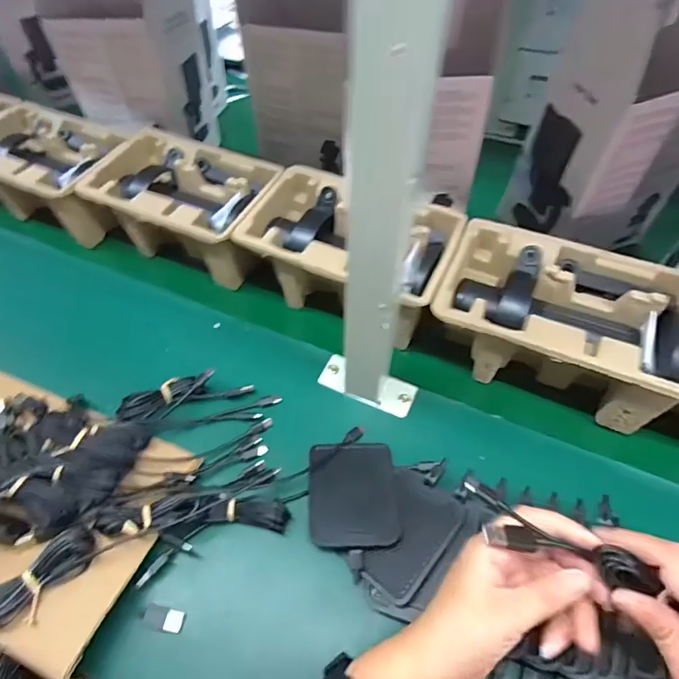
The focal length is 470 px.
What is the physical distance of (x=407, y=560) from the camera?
1.342ft

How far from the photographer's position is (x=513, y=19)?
2.260 ft

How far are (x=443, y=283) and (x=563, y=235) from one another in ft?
0.645

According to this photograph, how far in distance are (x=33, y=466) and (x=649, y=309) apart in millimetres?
576

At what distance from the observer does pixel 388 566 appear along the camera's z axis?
1.335 feet

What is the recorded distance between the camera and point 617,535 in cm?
30.8

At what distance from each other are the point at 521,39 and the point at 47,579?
875 millimetres

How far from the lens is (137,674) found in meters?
0.364

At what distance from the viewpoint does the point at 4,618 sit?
1.147 ft

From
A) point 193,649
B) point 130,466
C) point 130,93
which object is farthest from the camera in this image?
point 130,93

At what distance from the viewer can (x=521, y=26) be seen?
2.257 feet

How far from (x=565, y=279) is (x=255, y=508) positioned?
14.64 inches

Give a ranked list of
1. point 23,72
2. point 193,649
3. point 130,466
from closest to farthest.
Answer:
point 193,649, point 130,466, point 23,72

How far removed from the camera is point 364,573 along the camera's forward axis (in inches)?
15.99

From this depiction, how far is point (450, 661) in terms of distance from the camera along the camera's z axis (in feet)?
0.984

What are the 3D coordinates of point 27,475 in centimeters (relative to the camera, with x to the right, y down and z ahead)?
(-26.4, 11.4, 39.1)

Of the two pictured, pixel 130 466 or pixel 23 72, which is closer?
pixel 130 466

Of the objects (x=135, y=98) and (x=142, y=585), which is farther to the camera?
(x=135, y=98)

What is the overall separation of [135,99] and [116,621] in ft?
2.079

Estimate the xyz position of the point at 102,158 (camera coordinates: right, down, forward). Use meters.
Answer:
(-0.316, -0.242, 0.599)

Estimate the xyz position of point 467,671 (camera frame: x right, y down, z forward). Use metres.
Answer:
(0.075, 0.196, 0.298)

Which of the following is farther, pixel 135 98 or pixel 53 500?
pixel 135 98

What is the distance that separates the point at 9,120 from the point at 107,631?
2.302ft
